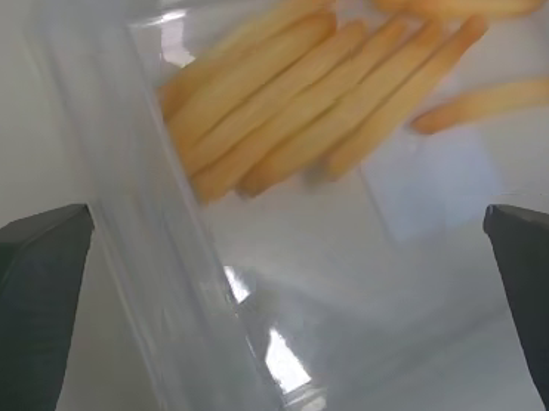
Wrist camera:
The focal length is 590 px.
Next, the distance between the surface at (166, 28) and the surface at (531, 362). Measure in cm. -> 11.9
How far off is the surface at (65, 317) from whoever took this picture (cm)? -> 8.5
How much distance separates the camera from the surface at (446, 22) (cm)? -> 18.3
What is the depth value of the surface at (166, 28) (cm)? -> 15.6
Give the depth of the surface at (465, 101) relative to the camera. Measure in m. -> 0.181
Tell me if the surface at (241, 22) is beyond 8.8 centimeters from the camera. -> Yep.
